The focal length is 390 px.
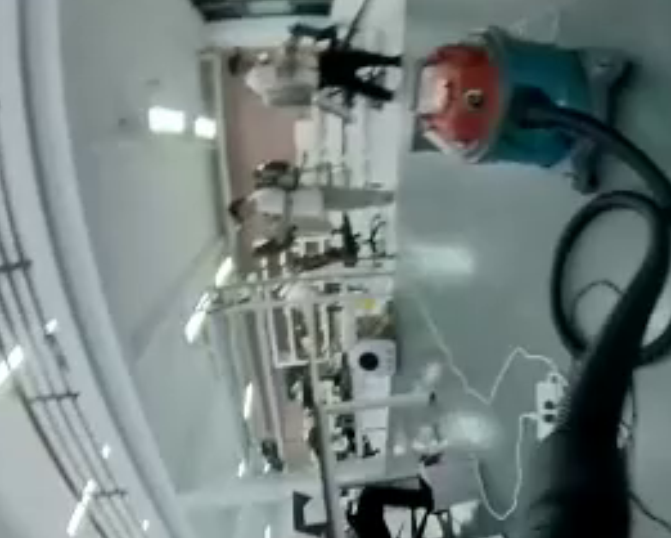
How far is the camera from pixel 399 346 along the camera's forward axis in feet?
10.86

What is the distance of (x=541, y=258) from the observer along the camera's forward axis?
4.020 feet

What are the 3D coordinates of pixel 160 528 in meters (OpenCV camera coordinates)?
(-2.172, 2.895, 3.708)

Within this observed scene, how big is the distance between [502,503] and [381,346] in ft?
6.46

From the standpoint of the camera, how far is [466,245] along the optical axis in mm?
1876

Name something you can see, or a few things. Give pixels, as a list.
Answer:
- hose (638, 297)

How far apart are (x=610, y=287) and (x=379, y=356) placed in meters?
2.51

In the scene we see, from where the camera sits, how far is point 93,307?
308.3 cm

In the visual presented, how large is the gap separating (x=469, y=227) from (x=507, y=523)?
4.551ft

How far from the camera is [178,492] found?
3763mm

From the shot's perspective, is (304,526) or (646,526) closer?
(646,526)

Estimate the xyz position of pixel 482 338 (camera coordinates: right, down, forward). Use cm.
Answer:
(67.0, 29.8, 168.1)

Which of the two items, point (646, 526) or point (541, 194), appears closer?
point (646, 526)

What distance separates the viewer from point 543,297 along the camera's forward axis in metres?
1.20

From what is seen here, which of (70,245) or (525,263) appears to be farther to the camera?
(70,245)

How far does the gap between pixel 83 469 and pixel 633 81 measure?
5.47 metres

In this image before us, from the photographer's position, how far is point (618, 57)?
79.6 cm

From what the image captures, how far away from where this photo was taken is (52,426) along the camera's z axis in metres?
3.55
